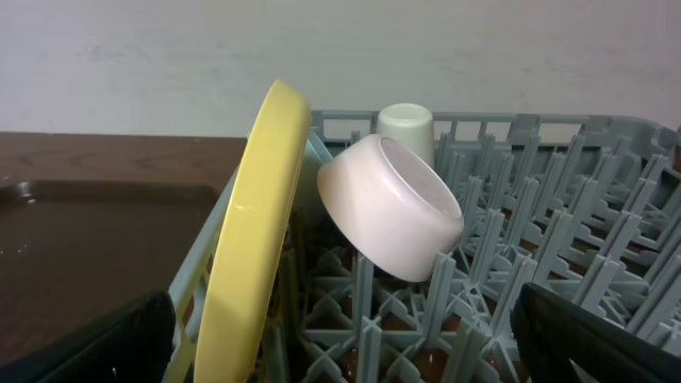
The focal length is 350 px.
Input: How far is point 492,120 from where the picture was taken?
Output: about 0.450m
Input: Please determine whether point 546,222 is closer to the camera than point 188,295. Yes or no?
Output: no
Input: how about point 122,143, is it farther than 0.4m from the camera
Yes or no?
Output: yes
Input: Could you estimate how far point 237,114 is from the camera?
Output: about 0.597m
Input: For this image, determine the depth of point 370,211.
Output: about 0.219m
